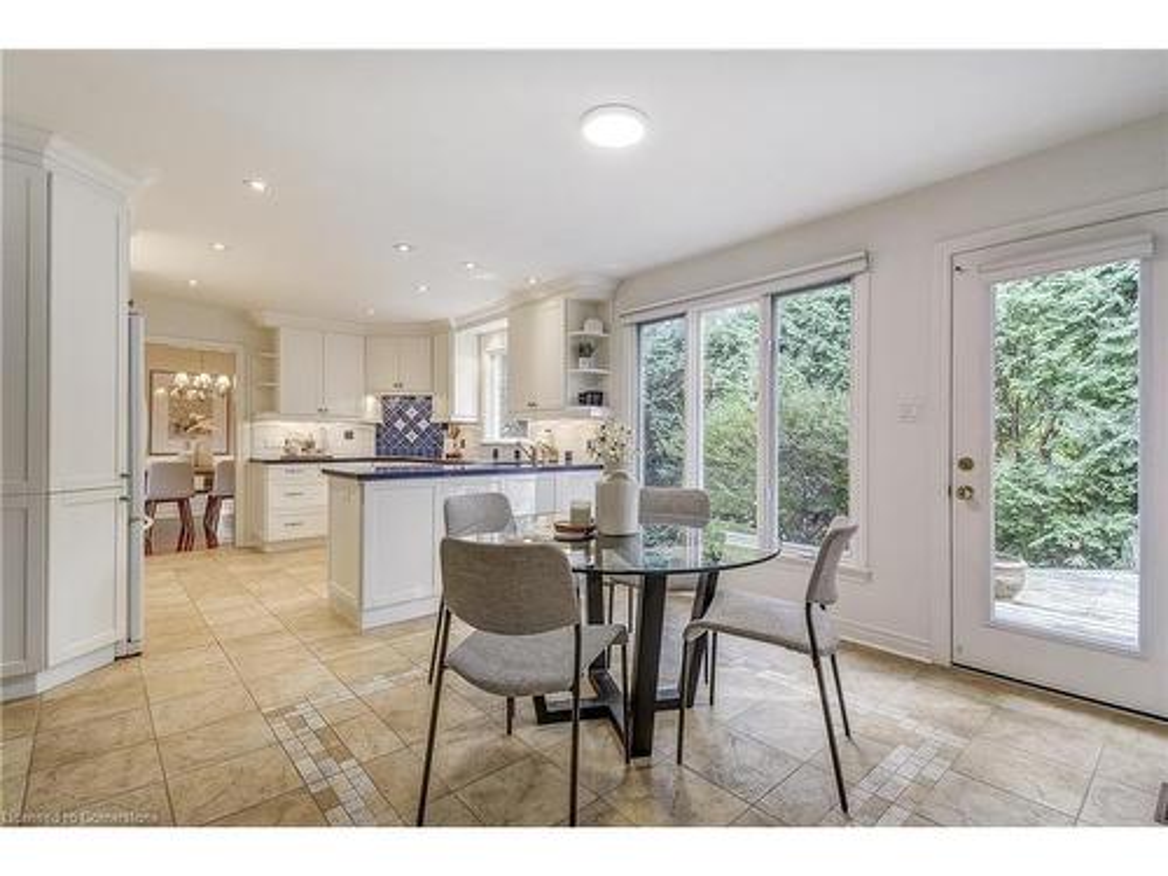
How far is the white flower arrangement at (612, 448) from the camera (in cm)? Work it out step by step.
Endpoints: (609, 420), (609, 471)
True size ≈ 22.1 cm
Size in the image = 471 - 420 = 51 px
Focal length ≈ 550 px
Distance from the camera = focal length × true size / size in the image = 550 × 22.1 / 51 = 238.3 cm
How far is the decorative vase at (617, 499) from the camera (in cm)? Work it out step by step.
Endpoints: (617, 469), (617, 536)
True size ≈ 27.6 cm
Size in the image = 536 - 469 = 67 px
Distance from the camera = focal length × true size / size in the image = 550 × 27.6 / 67 = 226.6 cm
